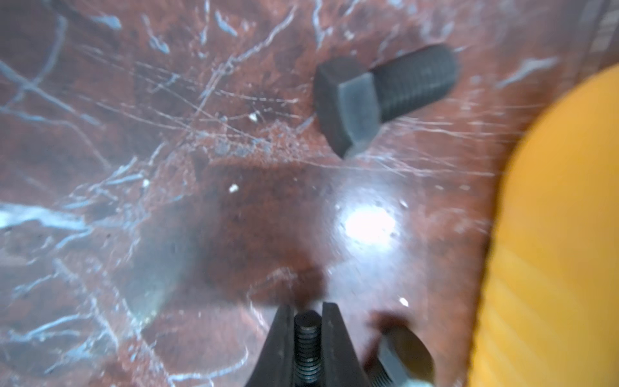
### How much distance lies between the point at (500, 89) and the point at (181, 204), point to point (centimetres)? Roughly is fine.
Approximately 12 centimetres

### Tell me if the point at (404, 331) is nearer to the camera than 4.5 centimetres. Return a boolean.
False

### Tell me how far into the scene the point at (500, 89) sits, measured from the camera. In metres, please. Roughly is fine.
Approximately 0.08 metres

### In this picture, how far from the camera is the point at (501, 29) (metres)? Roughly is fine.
Approximately 0.07 metres

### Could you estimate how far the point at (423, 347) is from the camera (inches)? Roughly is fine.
Approximately 4 inches

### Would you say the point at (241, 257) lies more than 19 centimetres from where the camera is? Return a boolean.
False

